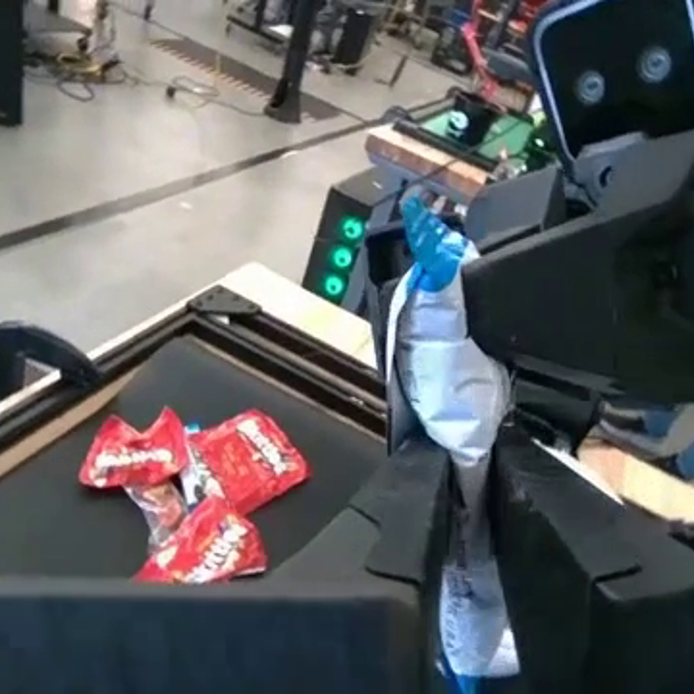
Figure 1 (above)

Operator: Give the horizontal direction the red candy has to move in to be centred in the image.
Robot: Right.
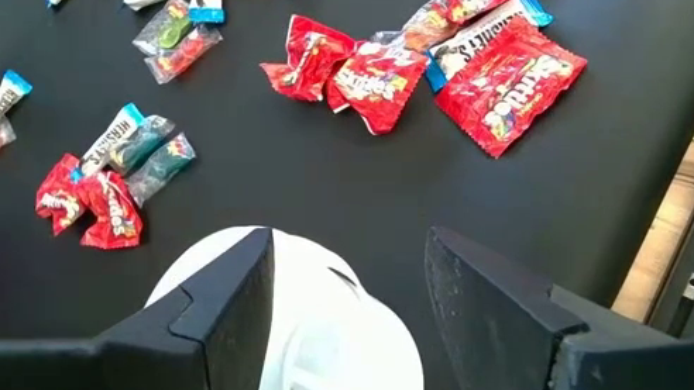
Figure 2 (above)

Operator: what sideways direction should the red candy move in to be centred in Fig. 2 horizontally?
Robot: Left.
